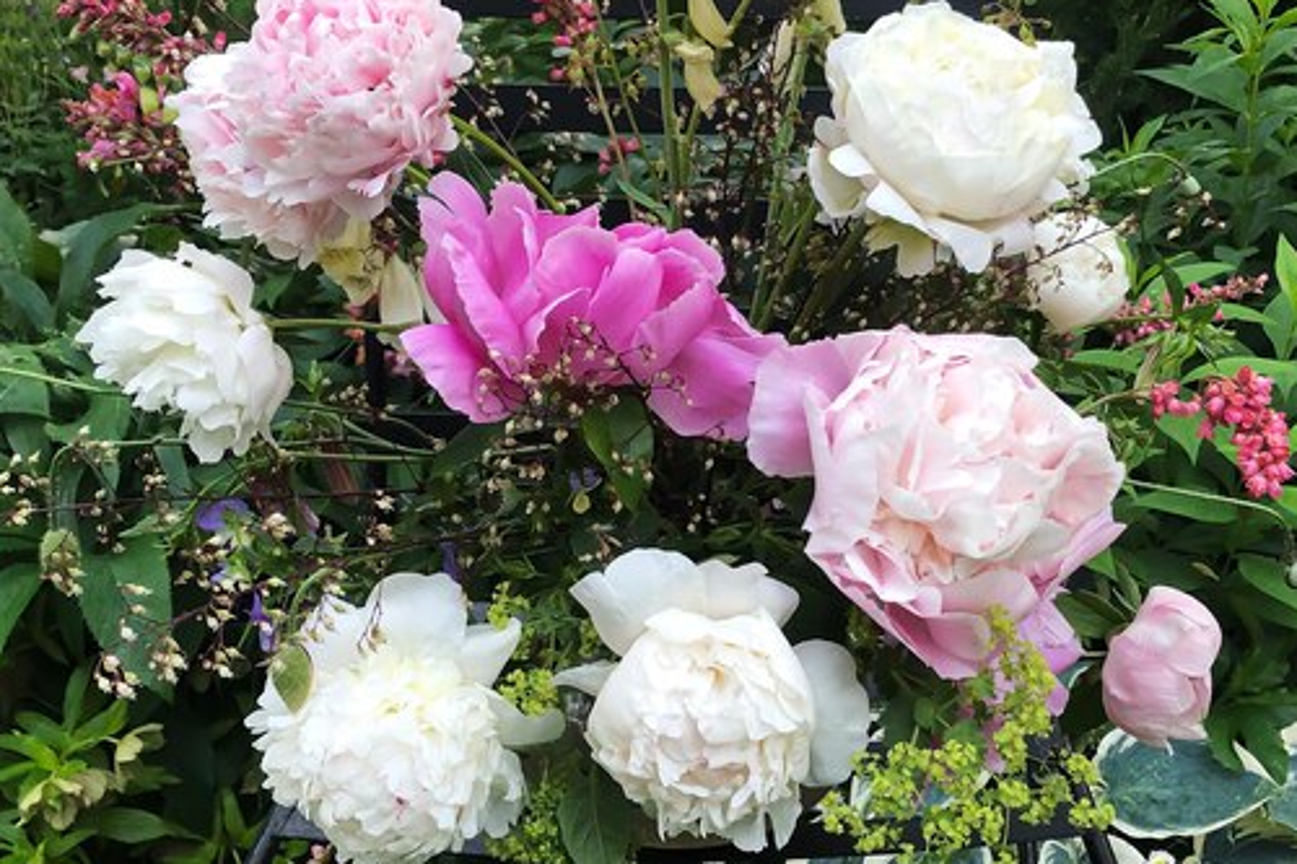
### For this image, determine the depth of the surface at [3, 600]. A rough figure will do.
1439 mm

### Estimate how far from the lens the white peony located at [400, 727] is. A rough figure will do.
855 mm

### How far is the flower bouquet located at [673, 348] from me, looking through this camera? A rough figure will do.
880 mm

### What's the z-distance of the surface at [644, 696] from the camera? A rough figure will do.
838 mm

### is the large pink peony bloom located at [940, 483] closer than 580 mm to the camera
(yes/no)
No

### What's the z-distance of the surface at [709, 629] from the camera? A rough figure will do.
852 mm

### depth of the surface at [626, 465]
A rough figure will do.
899 mm

